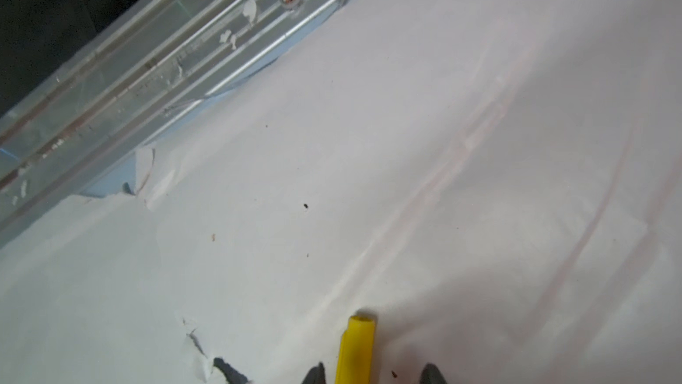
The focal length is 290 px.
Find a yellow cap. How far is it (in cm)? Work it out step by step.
Location: (357, 340)
Endpoints: (335, 378), (369, 382)
Size in the image = sqrt((369 - 335)**2 + (382 - 378)**2) = 34 px
Real size ~ 1.3 cm
Depth = focal length * real size / size in the image = 290 * 1.3 / 34 = 11.1 cm
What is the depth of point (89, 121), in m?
0.18
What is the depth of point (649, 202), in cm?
10.5
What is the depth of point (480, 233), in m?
0.12
